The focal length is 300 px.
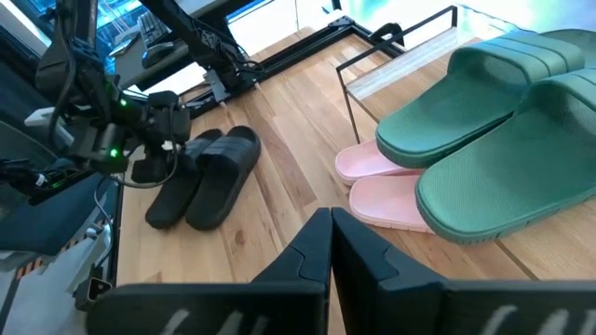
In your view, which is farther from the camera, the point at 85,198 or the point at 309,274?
the point at 85,198

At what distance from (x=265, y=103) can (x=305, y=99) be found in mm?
110

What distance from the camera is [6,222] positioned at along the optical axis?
1.333 meters

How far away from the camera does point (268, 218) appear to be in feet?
1.774

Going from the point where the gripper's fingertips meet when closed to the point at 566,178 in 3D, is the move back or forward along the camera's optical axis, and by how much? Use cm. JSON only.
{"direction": "forward", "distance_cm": 12.1}

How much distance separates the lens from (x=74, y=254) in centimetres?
183.3

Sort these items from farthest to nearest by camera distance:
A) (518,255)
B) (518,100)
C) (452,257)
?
(452,257) > (518,100) > (518,255)

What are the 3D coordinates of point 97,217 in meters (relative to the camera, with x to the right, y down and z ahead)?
(-0.977, 0.236, 1.421)

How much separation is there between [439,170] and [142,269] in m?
0.542

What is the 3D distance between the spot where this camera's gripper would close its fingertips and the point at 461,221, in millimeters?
173

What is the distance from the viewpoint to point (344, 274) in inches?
3.34

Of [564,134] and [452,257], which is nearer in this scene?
[564,134]

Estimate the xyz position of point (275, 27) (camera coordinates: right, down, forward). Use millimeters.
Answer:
(-94, -476, 1019)

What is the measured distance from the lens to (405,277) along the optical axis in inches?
2.36

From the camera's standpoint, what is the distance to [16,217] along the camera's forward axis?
52.66 inches

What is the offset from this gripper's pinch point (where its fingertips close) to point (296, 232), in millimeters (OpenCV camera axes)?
(-21, 89, 395)

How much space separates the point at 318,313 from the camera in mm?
36

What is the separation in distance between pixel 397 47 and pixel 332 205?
1.451 feet

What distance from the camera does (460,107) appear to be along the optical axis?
32.8cm

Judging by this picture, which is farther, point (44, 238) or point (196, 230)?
point (44, 238)

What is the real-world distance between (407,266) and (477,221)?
0.204m

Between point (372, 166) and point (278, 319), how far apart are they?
0.515 meters

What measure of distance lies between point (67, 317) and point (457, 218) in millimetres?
2026

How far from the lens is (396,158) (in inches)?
12.21

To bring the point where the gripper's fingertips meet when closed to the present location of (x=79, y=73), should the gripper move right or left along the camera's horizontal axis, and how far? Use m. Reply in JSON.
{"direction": "left", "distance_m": 0.303}

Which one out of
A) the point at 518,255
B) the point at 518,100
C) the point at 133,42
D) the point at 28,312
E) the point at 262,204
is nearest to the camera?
the point at 518,255

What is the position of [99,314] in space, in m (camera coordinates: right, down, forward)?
(-0.024, 0.017, 0.036)
